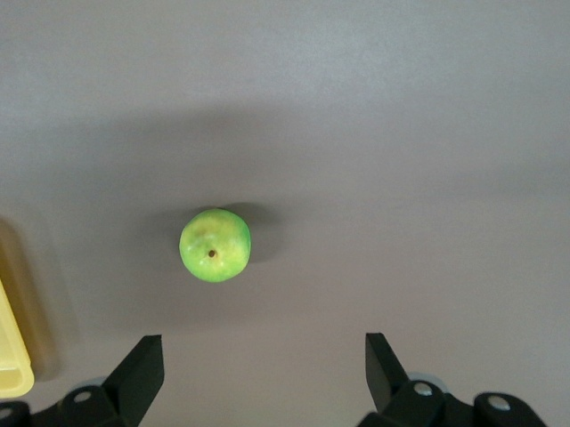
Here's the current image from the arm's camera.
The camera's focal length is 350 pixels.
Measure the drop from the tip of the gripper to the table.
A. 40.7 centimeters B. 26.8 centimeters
B
